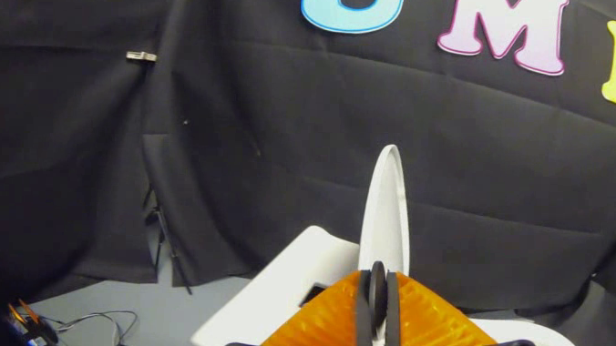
Which is the closer of the two, the surface at 590,300 or the surface at 610,52?
The surface at 610,52.
The surface at 207,42 is how far from the camera?
86.1 cm.
How far off is the surface at 609,281 from whoever took this picture?
60.4 cm.
